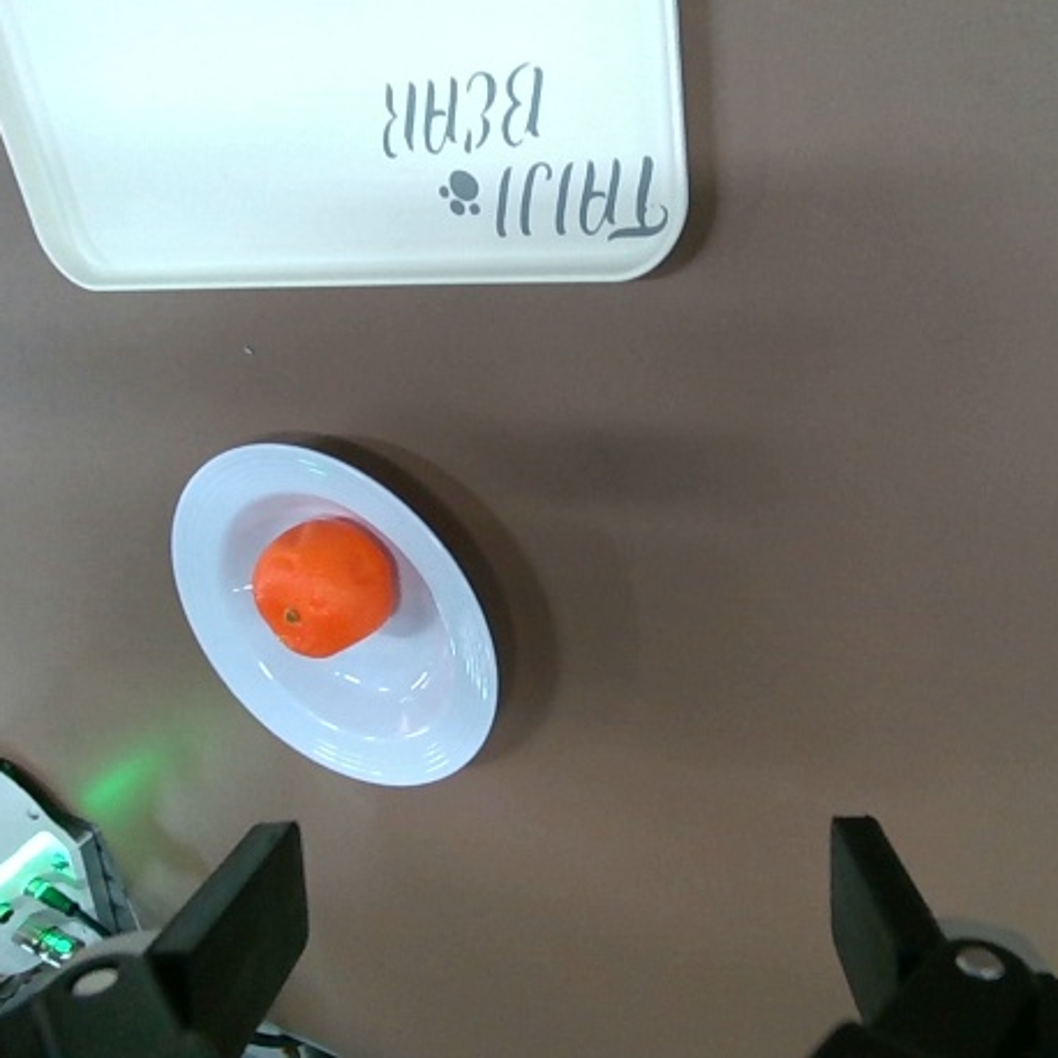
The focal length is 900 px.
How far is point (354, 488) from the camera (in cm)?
45.9
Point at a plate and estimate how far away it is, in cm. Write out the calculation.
Position in the image: (396, 710)
Edge pixels: (195, 474), (474, 754)
Apparent size = √((474 - 195)² + (754 - 474)²) = 395 px
True size ≈ 21.9 cm
Depth = focal length × true size / apparent size = 900 × 21.9 / 395 = 49.9 cm
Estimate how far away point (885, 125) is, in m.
0.321
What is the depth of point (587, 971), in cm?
59.5
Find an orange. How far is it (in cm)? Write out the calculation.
Position in the image: (324, 578)
Edge pixels: (264, 621), (384, 548)
Apparent size = √((384 - 264)² + (621 - 548)²) = 140 px
True size ≈ 7.6 cm
Depth = focal length × true size / apparent size = 900 × 7.6 / 140 = 48.9 cm
